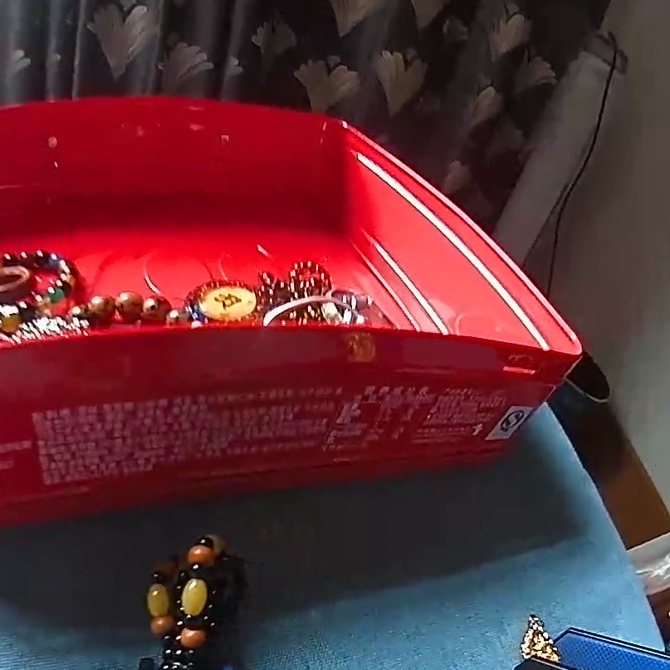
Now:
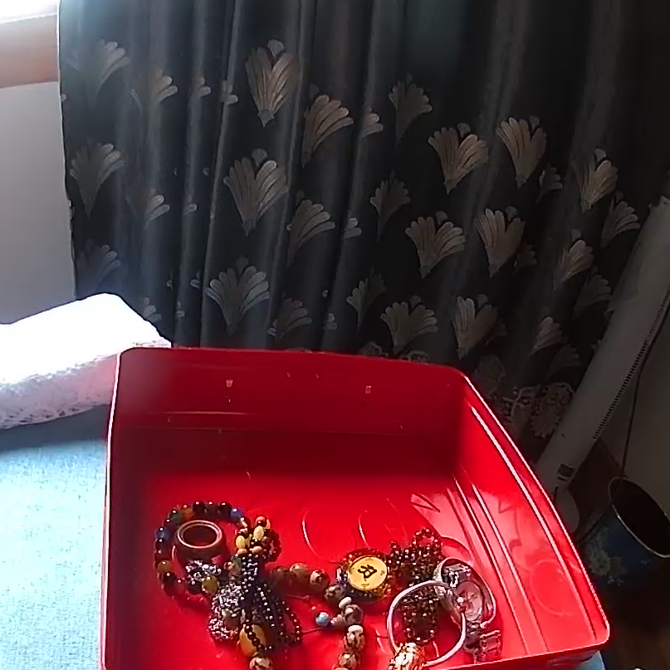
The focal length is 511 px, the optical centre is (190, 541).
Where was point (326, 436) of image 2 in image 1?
[180, 197]
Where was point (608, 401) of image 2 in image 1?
[525, 245]
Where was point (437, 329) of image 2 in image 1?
hidden
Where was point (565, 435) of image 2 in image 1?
hidden
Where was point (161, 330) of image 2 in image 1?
hidden
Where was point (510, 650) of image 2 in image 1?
hidden
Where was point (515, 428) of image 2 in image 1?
hidden
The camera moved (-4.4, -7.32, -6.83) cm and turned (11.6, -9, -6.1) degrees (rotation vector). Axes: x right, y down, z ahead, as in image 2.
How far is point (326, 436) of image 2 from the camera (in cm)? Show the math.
Same point in image 1: (180, 197)
Lens distortion: too large to triangulate
Depth by eye ~ 36.3 cm
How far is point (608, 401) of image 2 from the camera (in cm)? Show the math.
Same point in image 1: (525, 245)
Lens distortion: too large to triangulate
Depth by eye ~ 79.5 cm
